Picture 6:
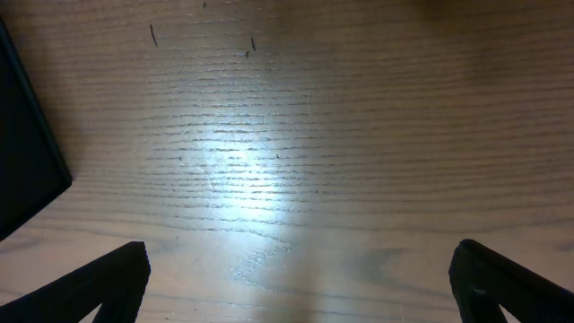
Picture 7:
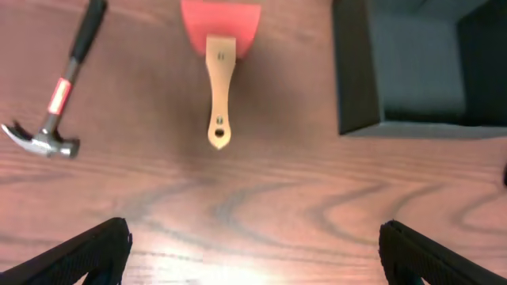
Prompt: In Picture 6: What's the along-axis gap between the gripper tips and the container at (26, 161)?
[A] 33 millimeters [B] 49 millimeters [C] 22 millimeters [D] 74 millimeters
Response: [D]

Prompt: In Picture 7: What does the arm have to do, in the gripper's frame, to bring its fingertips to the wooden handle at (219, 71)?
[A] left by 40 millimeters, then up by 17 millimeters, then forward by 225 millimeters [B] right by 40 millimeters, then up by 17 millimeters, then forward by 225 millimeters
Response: [A]

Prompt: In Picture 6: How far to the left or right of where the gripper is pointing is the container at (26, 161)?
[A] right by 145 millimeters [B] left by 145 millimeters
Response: [B]

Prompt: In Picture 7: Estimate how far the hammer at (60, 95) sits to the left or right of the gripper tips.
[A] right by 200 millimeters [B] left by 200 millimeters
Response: [B]

